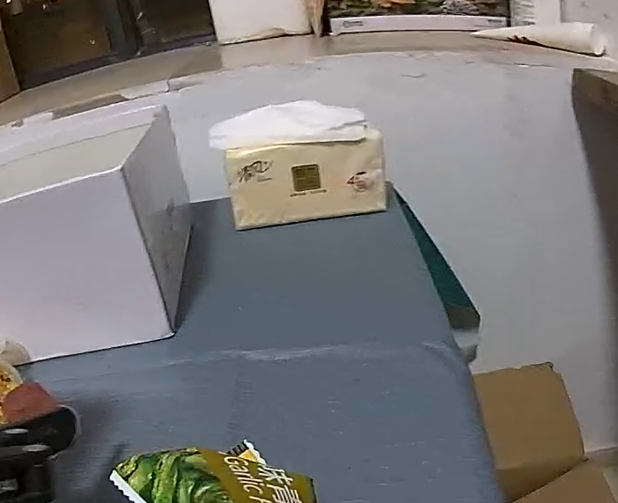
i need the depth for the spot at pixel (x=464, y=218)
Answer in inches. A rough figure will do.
26 in
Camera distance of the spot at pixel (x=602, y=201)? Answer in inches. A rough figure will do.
26 in
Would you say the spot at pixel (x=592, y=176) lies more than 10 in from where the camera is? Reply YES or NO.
YES
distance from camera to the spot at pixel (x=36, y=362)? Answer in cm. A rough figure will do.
34 cm
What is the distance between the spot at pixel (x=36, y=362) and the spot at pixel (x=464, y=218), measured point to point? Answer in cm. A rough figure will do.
51 cm
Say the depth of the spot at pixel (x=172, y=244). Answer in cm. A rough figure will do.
39 cm
